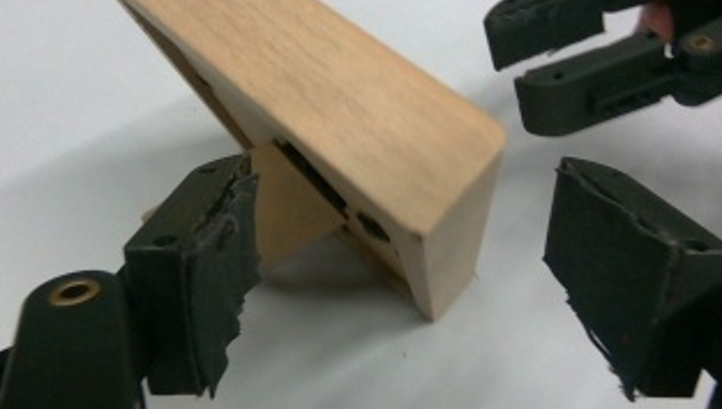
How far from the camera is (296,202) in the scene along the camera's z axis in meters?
0.144

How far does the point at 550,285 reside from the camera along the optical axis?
218 mm

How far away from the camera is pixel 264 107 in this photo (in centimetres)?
10.3

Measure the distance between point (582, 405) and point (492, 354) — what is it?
0.118ft

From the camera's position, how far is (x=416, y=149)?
9.4cm

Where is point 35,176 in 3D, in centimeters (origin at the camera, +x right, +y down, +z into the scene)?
(-14.4, -1.2, 21.8)

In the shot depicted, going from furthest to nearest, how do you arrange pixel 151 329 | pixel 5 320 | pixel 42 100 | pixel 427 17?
pixel 427 17 → pixel 42 100 → pixel 5 320 → pixel 151 329

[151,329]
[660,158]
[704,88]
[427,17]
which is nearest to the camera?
[151,329]

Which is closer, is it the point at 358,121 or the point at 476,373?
the point at 358,121

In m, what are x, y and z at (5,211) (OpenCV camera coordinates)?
(-0.148, 0.003, 0.206)

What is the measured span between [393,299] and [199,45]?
12.9 cm

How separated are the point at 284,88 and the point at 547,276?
0.530ft

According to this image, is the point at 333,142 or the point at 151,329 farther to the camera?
the point at 333,142

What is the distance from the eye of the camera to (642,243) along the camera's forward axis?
0.076 m

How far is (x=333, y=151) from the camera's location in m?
0.096

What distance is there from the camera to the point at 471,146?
0.305 ft

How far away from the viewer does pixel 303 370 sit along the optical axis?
0.601 feet

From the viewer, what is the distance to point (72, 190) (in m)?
0.216

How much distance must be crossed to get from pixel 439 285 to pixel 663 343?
7.3 centimetres

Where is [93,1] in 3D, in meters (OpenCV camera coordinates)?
(-0.163, -0.124, 0.295)

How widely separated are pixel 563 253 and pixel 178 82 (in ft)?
0.742

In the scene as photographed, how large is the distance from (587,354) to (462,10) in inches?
9.30

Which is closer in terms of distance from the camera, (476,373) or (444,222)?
(444,222)
